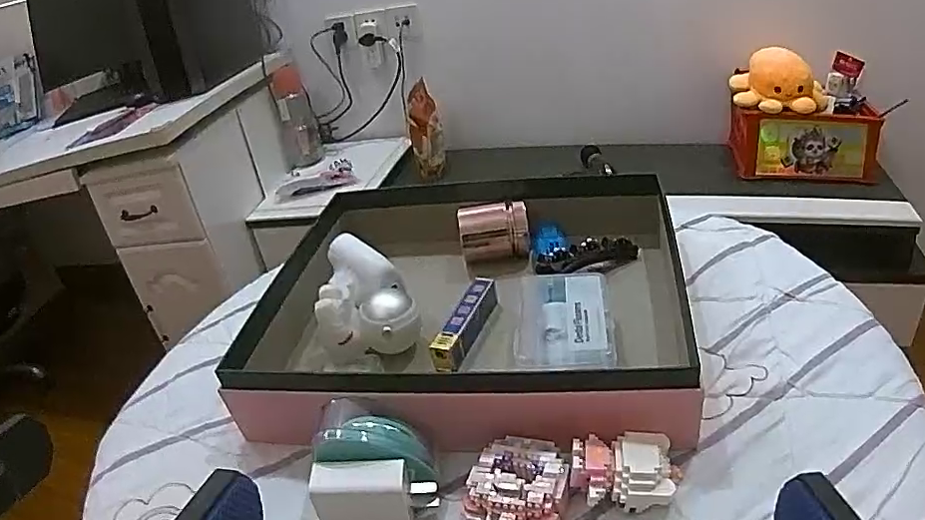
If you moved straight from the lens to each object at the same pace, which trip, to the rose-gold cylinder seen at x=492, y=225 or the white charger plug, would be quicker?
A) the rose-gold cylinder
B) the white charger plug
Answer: B)
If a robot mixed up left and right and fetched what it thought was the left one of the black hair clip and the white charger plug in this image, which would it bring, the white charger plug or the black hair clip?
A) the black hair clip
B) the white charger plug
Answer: A)
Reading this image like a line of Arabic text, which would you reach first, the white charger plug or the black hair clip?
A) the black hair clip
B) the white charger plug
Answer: A)
